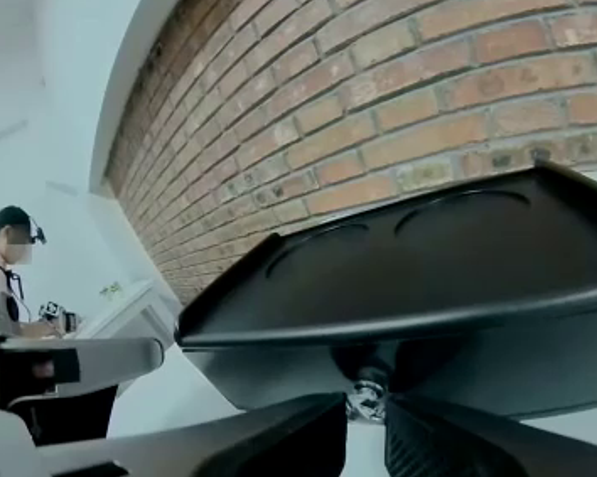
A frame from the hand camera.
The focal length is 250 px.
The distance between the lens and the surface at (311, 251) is 0.176 meters.
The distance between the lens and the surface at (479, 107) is 0.303 meters.
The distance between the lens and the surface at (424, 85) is 0.345 meters.
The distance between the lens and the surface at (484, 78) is 0.280 meters.
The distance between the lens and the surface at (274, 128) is 0.578 meters.
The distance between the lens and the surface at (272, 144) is 0.601 meters.
